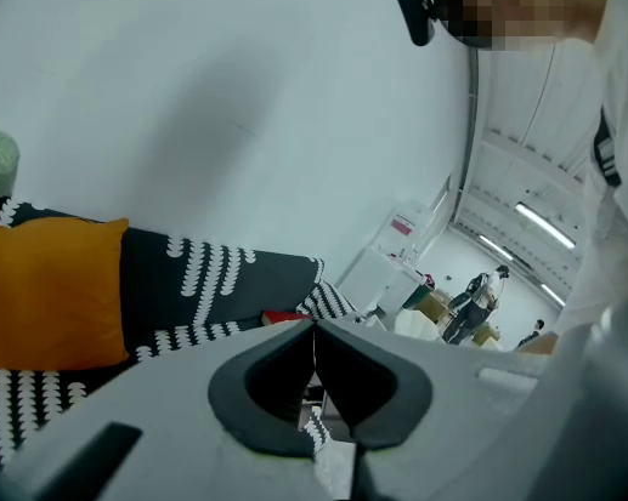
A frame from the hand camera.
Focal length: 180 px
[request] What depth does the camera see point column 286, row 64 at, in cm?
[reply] 35.0 centimeters.
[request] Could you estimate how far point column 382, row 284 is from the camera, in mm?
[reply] 1306 millimeters.
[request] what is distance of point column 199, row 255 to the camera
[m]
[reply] 0.511 meters.
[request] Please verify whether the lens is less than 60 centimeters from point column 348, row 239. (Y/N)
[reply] N.
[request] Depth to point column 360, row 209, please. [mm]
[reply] 1045 millimeters.
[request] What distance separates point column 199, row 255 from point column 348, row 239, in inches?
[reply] 34.5 inches.
